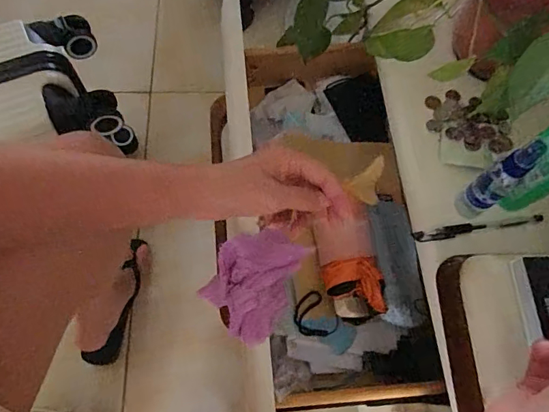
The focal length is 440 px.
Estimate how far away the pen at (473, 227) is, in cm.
48.5
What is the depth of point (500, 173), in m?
0.418
